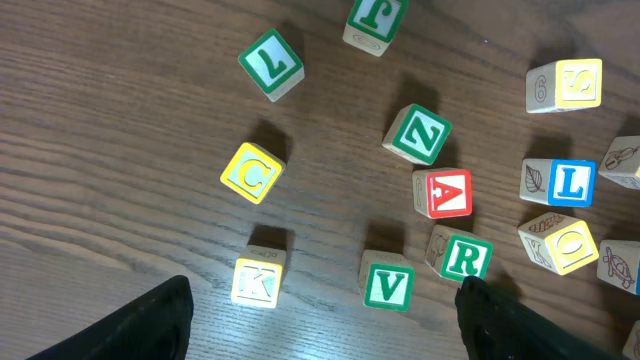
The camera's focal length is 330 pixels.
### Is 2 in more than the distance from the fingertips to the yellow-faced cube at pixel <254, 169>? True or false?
False.

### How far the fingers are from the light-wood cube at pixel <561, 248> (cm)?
19.9

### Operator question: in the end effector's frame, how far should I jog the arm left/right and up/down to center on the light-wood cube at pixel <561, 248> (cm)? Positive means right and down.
(15.9, 6.2)

